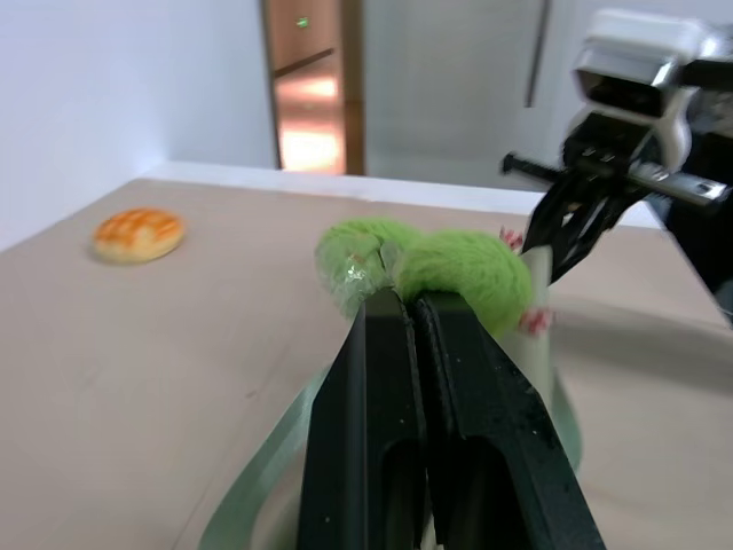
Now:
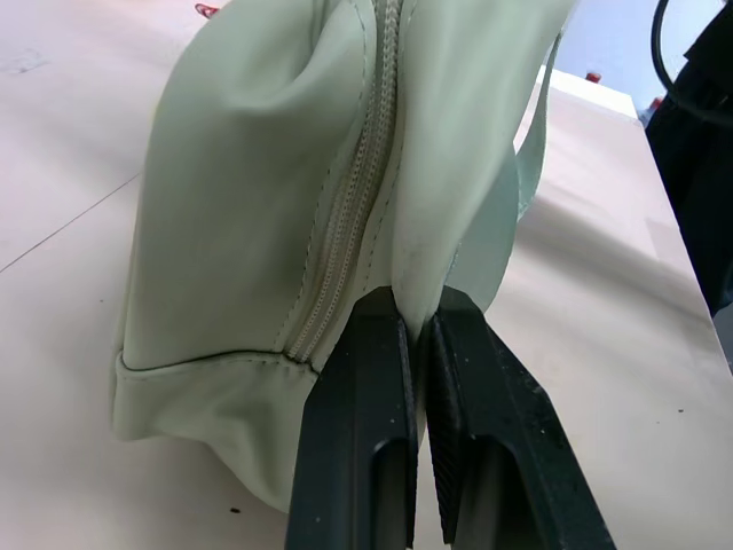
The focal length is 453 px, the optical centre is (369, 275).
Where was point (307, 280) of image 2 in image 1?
out of view
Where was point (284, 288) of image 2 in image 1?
out of view
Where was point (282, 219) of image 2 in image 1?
out of view
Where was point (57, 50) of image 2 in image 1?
[108, 348]
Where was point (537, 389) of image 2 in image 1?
on the gripper
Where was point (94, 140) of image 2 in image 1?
[154, 456]
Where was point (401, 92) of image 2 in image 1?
out of view
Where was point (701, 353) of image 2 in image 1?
out of view
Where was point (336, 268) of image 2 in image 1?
out of view
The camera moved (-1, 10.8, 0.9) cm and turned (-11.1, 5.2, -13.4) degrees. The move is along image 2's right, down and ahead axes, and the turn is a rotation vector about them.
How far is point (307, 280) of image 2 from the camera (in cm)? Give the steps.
Match in image 1: out of view, so can't triangulate
Estimated depth ~ 11.0 cm
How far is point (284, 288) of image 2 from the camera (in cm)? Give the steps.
Match in image 1: out of view, so can't triangulate
Estimated depth ~ 11.0 cm
